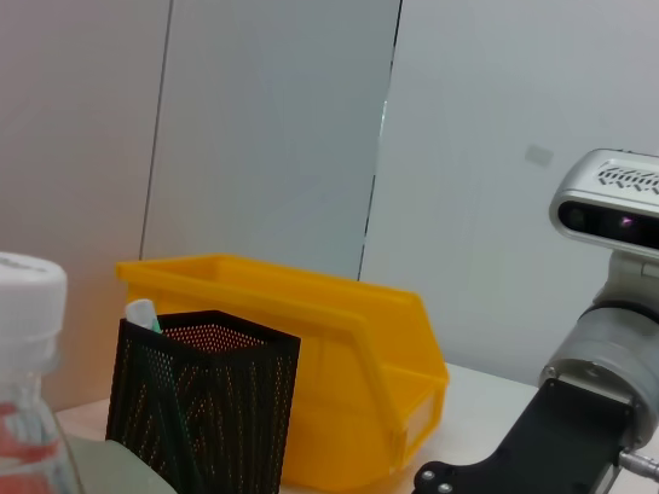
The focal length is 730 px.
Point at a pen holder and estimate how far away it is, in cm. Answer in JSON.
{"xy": [200, 416], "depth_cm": 36.7}
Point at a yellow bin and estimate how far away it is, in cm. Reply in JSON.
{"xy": [327, 353], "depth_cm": 46.2}
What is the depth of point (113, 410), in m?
0.401
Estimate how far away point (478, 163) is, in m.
0.916
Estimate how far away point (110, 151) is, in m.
0.552
